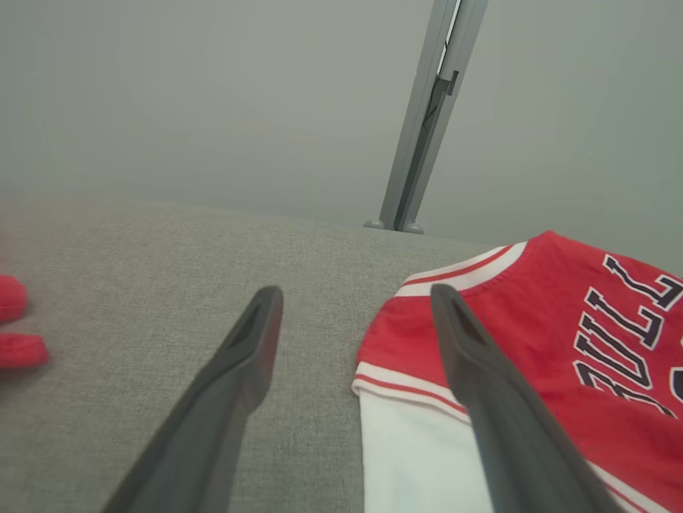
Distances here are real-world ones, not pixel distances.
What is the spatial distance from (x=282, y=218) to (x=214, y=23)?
0.319 m

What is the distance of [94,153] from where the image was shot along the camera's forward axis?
59.7 cm

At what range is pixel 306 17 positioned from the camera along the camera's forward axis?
0.505m

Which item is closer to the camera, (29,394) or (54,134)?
(29,394)

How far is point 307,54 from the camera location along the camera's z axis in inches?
20.82

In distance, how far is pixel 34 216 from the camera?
298mm

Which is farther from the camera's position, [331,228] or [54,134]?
[54,134]

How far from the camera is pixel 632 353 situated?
0.758ft

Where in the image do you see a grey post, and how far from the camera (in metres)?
(426, 109), 0.582 metres

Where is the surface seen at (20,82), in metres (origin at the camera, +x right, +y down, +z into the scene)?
(-0.454, -0.246, 0.537)

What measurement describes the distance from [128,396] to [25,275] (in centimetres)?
12.6

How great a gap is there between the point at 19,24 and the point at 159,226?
0.435 meters

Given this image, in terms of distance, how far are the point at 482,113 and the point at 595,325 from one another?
1.470ft

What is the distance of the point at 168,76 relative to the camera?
540mm

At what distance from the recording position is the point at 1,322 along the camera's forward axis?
19.6 centimetres

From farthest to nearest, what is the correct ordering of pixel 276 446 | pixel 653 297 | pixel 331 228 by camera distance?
pixel 331 228 > pixel 653 297 > pixel 276 446

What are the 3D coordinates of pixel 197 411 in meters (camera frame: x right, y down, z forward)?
(-0.026, 0.028, 0.068)

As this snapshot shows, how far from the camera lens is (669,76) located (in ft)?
1.774
